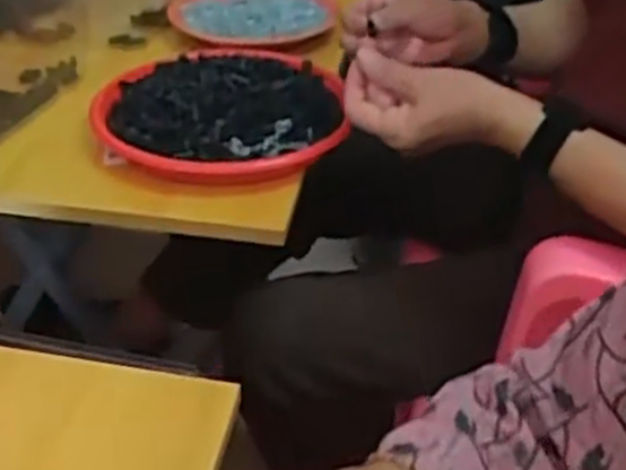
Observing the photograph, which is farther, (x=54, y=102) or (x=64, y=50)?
(x=64, y=50)

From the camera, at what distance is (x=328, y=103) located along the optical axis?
0.84 m

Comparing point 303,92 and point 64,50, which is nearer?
point 303,92

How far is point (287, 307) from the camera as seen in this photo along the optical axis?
2.559 feet

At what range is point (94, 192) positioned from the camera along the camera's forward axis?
2.368 ft

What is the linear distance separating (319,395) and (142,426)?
0.24 m

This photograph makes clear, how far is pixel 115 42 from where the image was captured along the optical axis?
3.171ft

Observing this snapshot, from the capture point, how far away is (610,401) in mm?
355

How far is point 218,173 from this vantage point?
0.72 metres

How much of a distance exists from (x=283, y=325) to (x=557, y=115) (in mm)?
277

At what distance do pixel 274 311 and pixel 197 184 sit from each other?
0.13m

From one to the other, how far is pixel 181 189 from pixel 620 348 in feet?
1.45

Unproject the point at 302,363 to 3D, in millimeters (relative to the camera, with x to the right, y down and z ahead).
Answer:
(-10, 108, 764)

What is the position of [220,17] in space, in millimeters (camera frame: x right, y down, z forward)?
(-106, -247, 1016)

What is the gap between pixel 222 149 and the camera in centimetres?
76.0

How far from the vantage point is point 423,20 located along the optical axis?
2.573 feet

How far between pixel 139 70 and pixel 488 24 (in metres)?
0.33

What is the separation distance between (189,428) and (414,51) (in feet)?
1.20

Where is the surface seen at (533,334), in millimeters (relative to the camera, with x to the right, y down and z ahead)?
(165, 75, 700)

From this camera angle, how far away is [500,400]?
38.5 cm
